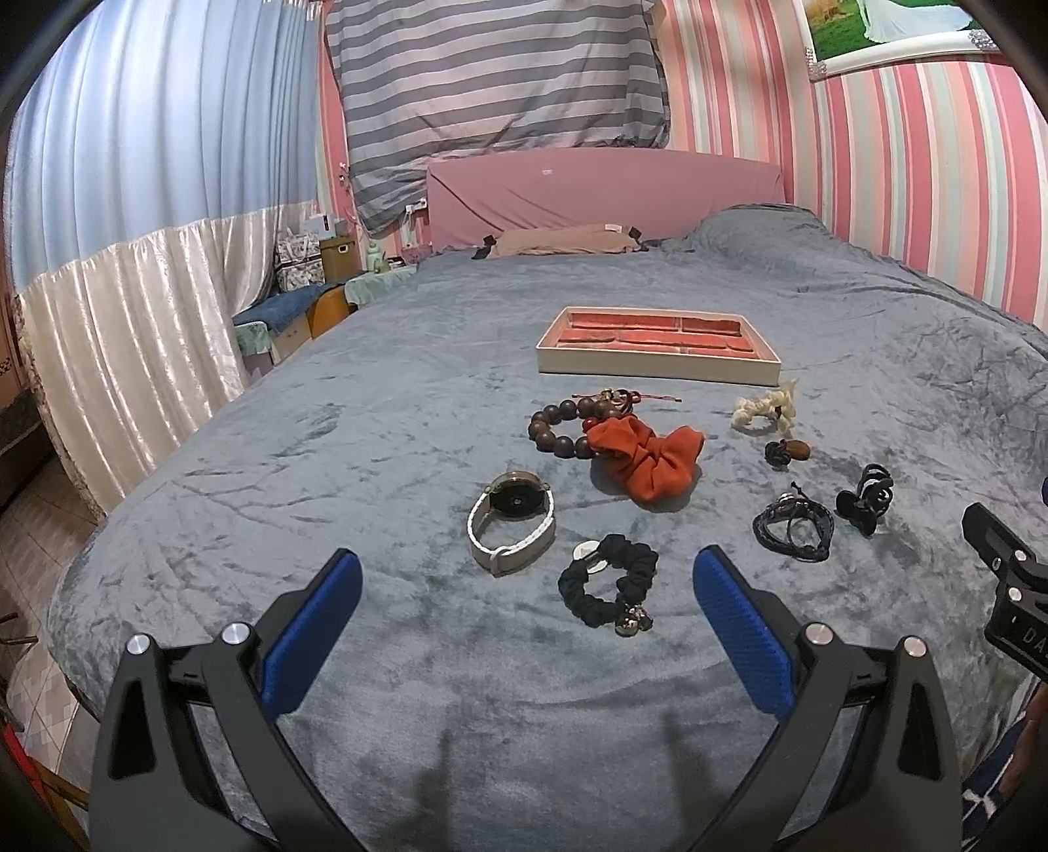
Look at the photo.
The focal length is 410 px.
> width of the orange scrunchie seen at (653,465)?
Maybe 8.1 centimetres.
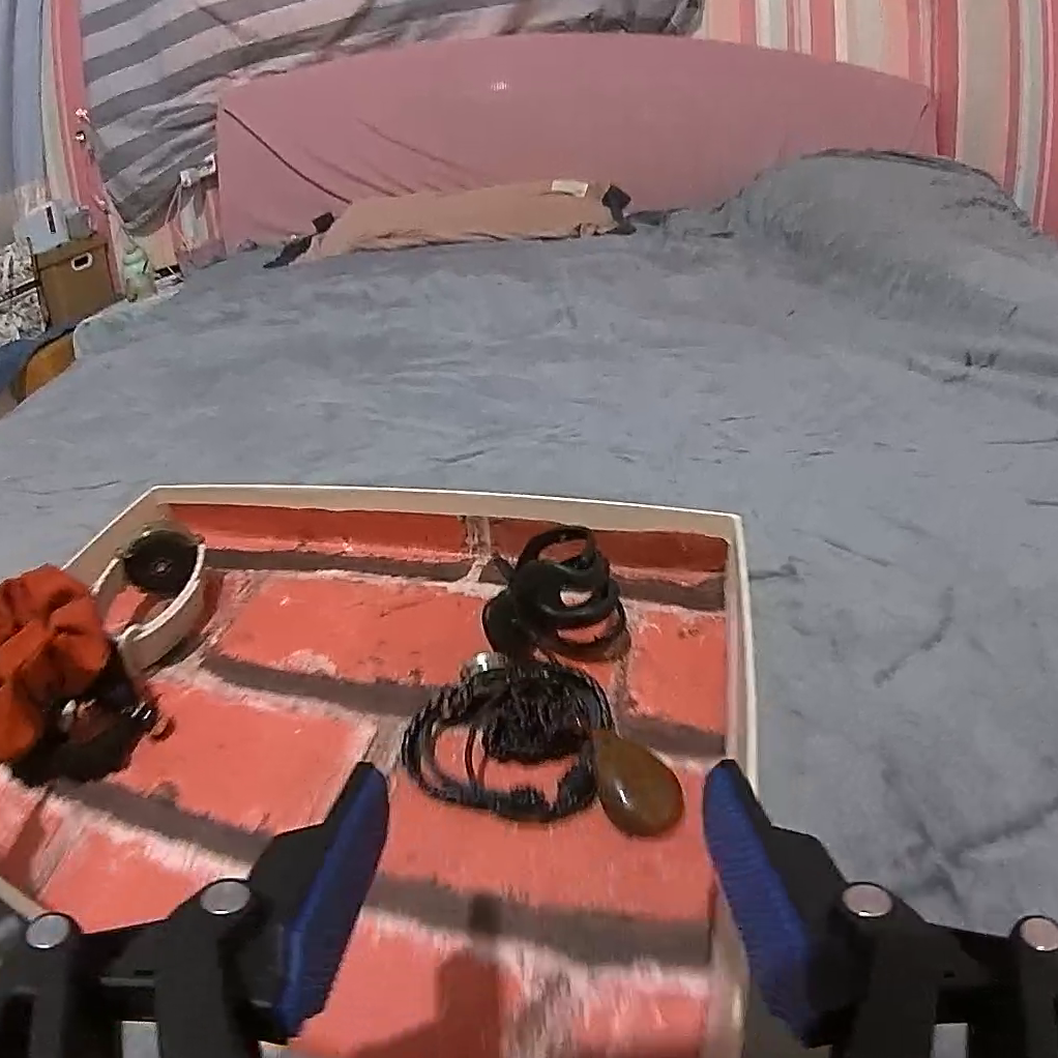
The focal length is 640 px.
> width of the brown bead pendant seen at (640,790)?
Maybe 2.5 centimetres.
